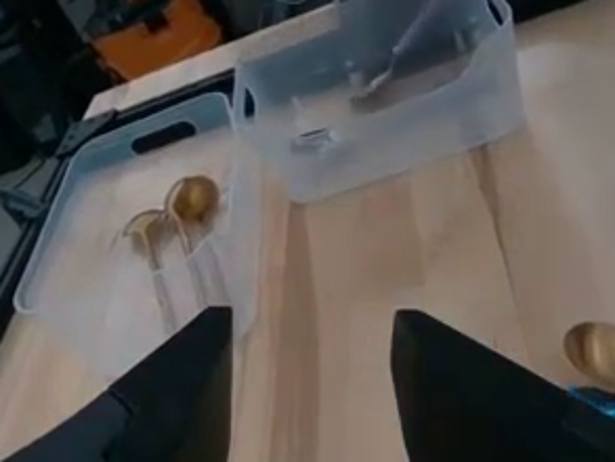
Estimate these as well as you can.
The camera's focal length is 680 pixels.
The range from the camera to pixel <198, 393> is 7 centimeters.
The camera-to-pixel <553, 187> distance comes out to 42 centimeters.
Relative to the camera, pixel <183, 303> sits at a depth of 48 centimeters.
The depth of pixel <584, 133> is 45 centimeters.
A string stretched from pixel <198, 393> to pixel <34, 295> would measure 53 centimeters.
